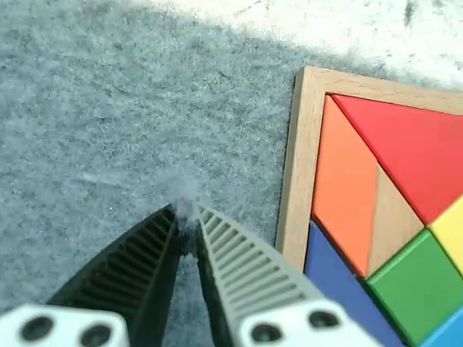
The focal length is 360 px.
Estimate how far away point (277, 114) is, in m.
0.158
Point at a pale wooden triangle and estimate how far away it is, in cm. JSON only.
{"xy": [397, 224], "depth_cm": 15.6}
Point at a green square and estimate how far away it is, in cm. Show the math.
Position in the image: (417, 287)
Edges: (389, 314), (450, 261)
Size in pixels = sqrt((450 - 389)**2 + (314 - 261)**2) = 81 px
Physical size ~ 3.6 cm
Depth = focal length * physical size / size in pixels = 360 * 3.6 / 81 = 16.0 cm
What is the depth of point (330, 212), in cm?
15.0
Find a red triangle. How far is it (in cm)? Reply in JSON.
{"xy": [415, 143], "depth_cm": 15.9}
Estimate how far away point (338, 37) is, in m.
0.166
